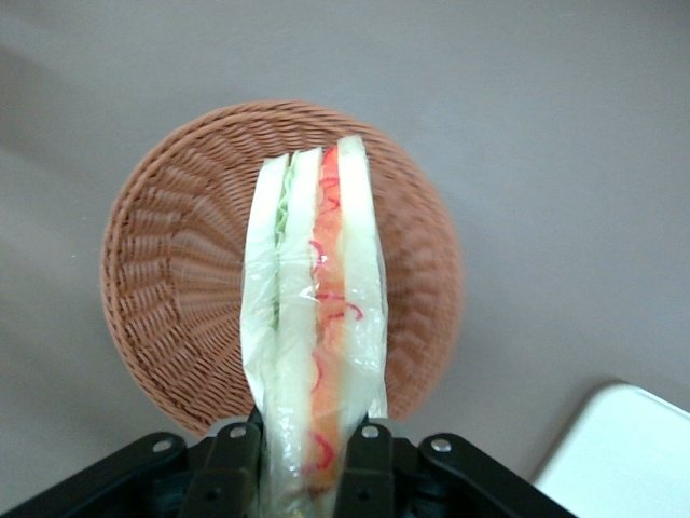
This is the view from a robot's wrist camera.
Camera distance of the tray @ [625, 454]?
38.8 centimetres.
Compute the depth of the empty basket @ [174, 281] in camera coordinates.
38.2 centimetres.
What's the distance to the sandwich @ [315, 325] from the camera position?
13.5 centimetres.
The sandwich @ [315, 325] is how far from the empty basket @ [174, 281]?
28.9 centimetres.
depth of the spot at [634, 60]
34.1 centimetres.
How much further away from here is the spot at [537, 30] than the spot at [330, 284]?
20.1 centimetres.
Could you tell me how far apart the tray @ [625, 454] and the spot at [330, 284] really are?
40.1 centimetres.
